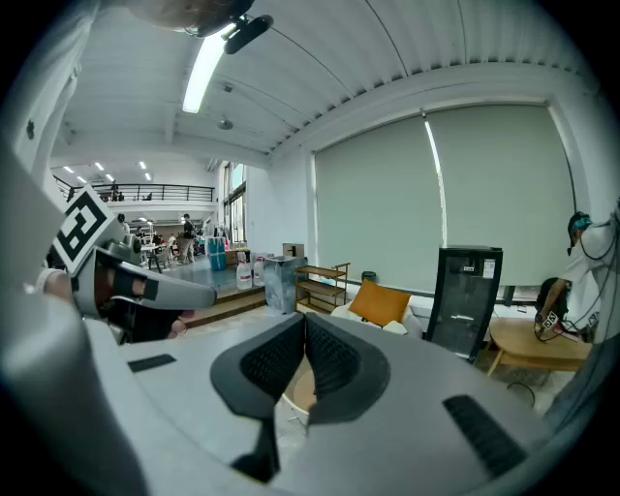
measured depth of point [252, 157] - 238 centimetres.
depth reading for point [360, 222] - 177 centimetres.
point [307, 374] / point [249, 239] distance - 331 centimetres.
